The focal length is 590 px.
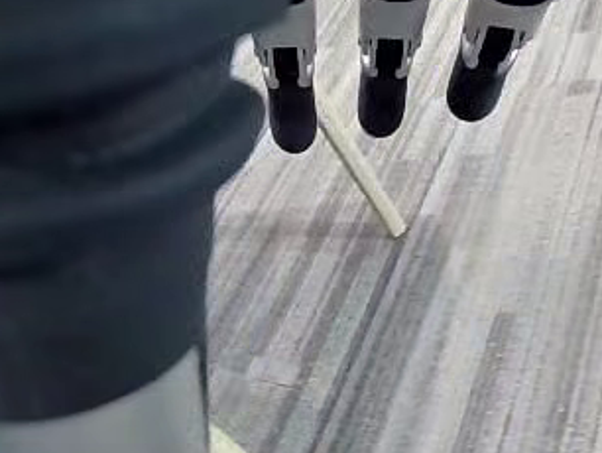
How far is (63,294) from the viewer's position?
6.5cm

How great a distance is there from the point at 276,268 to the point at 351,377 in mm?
213

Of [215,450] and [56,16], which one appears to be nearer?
[56,16]

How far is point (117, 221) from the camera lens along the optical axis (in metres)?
0.063

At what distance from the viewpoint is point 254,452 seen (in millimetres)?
652

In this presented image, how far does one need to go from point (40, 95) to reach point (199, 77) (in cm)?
1.5

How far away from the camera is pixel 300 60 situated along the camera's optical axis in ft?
0.464

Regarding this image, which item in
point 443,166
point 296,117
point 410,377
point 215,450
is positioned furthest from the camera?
point 443,166

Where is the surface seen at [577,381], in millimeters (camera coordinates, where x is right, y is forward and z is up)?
(240, 506, -134)

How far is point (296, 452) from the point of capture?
62.3 cm

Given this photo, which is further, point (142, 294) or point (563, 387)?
point (563, 387)

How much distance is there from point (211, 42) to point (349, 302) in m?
0.659

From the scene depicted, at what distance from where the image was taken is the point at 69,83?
54 millimetres

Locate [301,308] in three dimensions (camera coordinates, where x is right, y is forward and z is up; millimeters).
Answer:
(3, 741, -100)

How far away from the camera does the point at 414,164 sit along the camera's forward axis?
0.788 metres

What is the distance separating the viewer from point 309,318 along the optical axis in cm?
72.4

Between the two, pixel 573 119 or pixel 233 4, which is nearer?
pixel 233 4

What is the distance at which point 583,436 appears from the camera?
1.569ft

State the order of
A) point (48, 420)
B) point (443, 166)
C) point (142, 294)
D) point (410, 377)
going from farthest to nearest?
point (443, 166) > point (410, 377) > point (48, 420) > point (142, 294)

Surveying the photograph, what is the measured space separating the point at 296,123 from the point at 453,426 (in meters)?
0.420

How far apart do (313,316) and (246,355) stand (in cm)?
9.5

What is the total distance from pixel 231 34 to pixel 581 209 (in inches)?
24.63

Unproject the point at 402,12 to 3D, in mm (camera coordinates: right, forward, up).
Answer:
(21, 117, 43)
